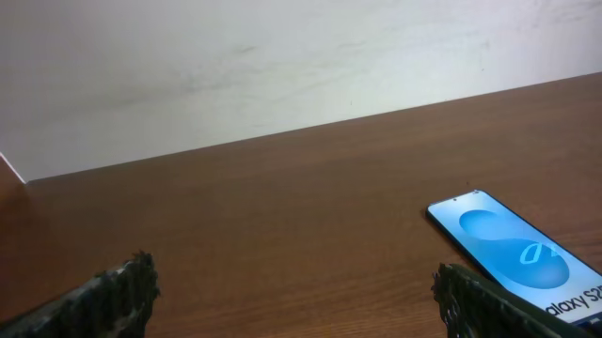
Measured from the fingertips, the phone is 27.1 cm away.
